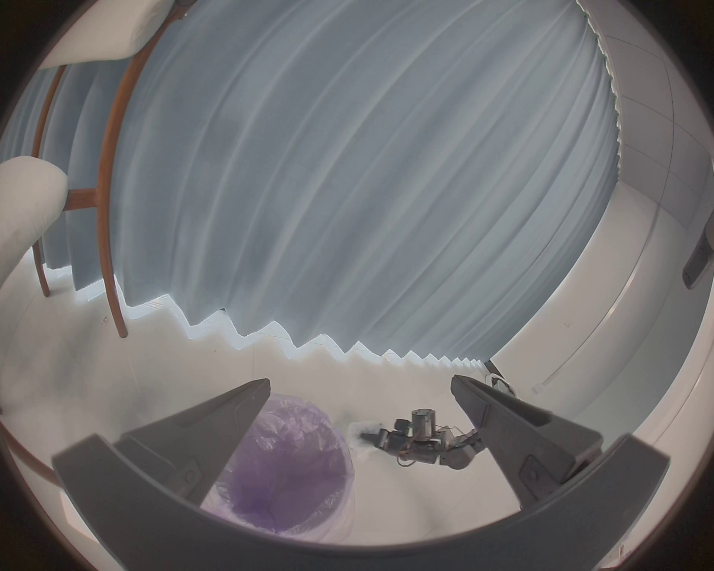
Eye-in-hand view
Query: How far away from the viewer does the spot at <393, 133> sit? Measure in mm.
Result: 404 millimeters
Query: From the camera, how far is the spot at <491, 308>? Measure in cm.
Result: 101.5 centimeters
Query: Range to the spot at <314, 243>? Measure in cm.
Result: 54.0 centimeters
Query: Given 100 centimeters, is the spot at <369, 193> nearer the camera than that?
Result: Yes
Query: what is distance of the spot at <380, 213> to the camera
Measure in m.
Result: 0.475 meters
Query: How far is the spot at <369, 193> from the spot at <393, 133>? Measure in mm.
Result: 173 millimeters
